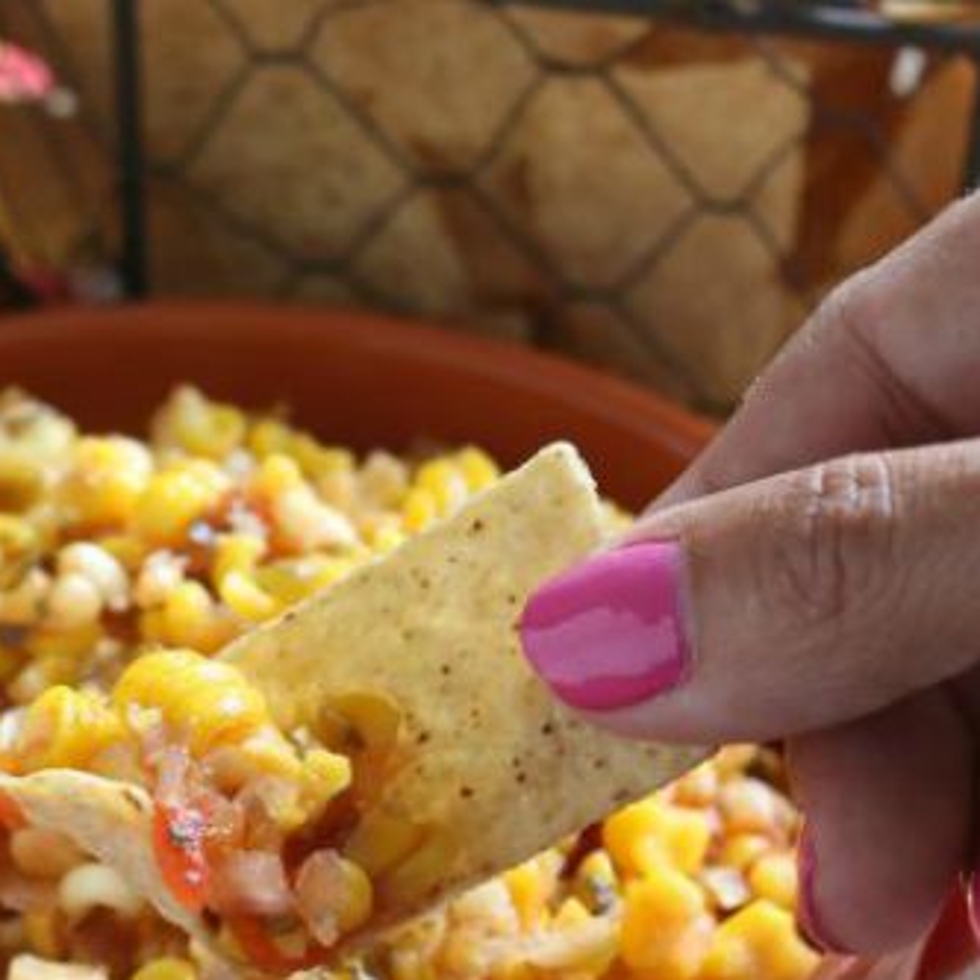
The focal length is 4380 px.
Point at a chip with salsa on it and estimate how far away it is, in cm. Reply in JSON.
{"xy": [351, 740], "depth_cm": 40.8}
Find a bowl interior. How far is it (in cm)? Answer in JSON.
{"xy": [95, 386], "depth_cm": 49.6}
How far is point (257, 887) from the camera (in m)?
0.40
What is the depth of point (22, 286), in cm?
56.0
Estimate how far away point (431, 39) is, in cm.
49.7
